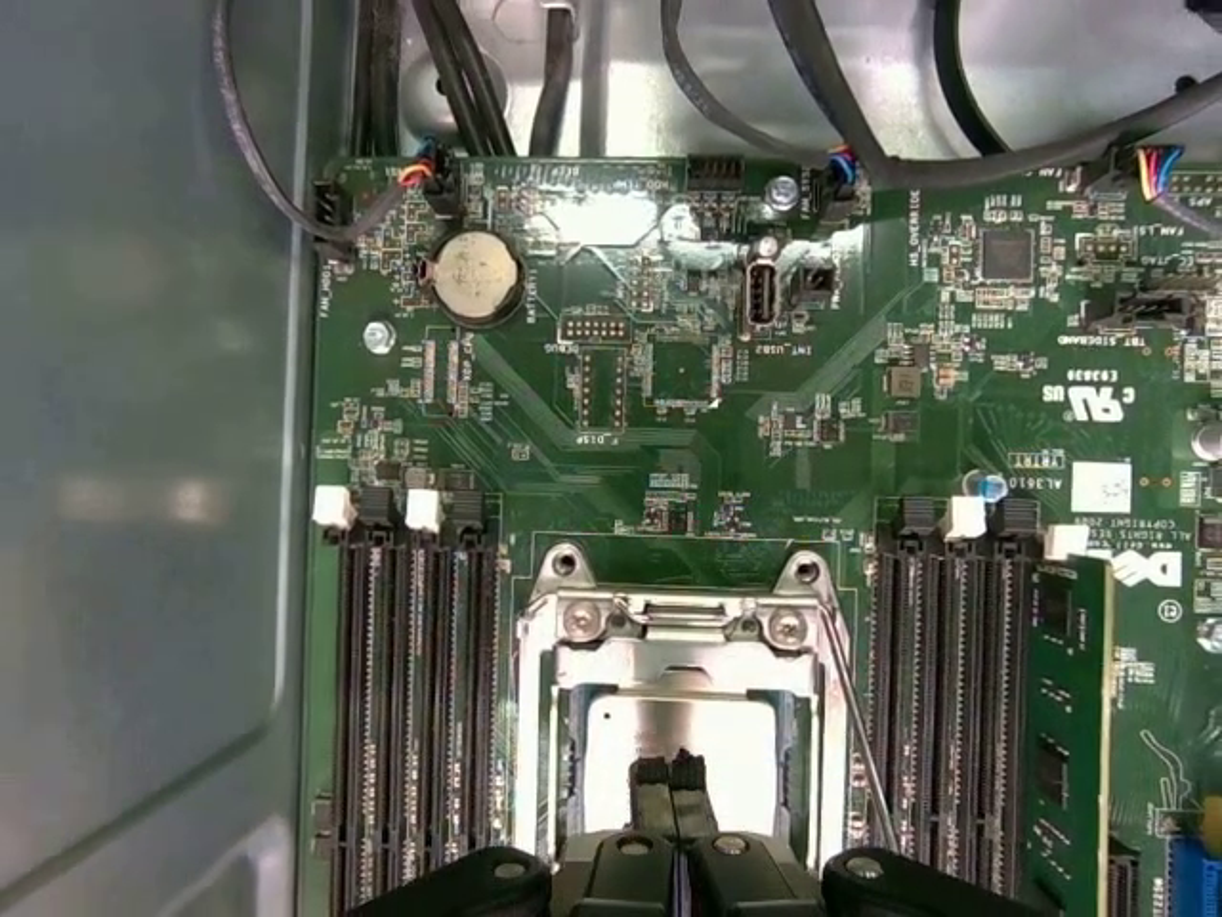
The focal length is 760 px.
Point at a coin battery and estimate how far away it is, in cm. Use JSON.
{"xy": [472, 274], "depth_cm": 17.4}
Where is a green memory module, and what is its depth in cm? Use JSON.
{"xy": [1070, 746], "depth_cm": 14.9}
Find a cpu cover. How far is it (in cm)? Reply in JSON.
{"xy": [657, 614], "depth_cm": 17.0}
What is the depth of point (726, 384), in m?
0.176
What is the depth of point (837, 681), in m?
0.172
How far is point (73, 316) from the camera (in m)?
0.111
